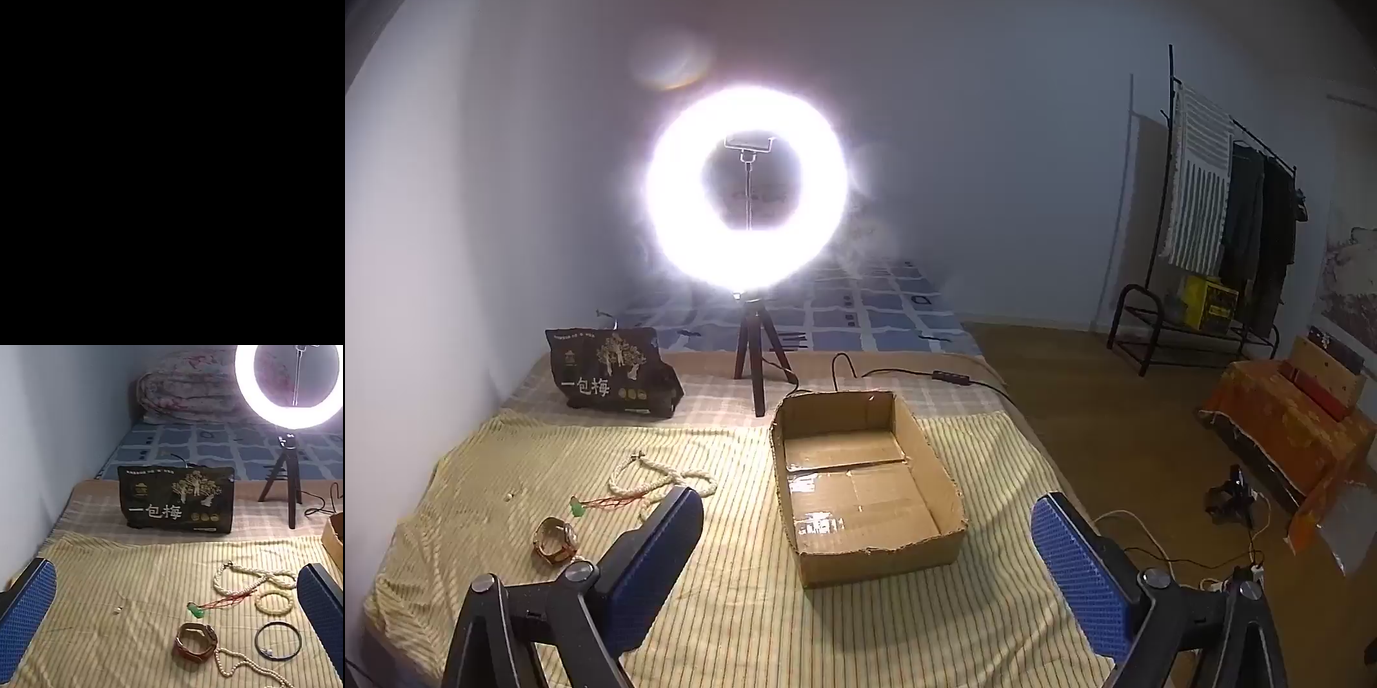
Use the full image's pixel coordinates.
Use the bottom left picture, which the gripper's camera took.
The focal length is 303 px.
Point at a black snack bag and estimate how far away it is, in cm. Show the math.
Position in the image: (176, 506)
Edge pixels: (118, 492), (233, 500)
Size in the image = sqrt((233 - 118)^2 + (500 - 492)^2) = 115 px
Physical size ≈ 23.7 cm
Depth = focal length * physical size / size in the image = 303 * 23.7 / 115 = 62.4 cm
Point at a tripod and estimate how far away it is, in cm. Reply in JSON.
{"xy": [296, 375], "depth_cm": 54.3}
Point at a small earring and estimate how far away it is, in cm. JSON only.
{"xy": [116, 611], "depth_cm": 44.4}
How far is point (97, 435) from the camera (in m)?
0.968
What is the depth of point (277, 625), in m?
0.405
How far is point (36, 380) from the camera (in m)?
0.577
